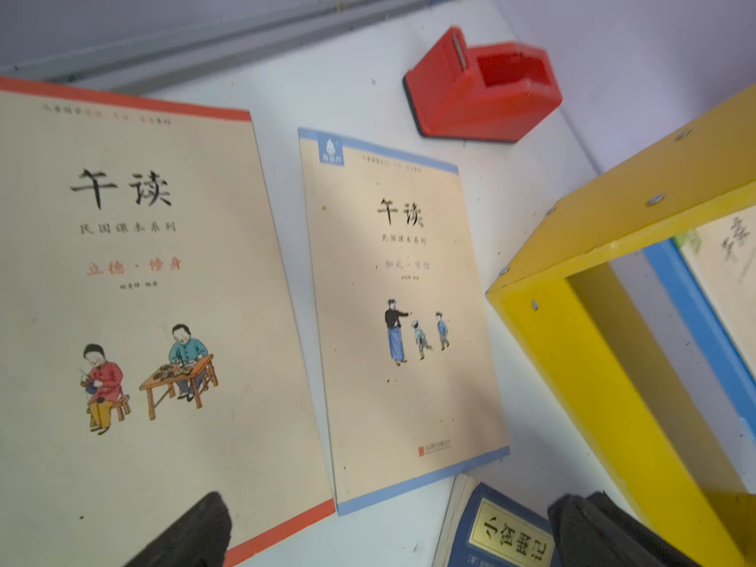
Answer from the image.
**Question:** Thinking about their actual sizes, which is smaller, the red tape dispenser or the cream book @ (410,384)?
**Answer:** red tape dispenser

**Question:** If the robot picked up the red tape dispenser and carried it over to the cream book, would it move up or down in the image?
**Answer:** down

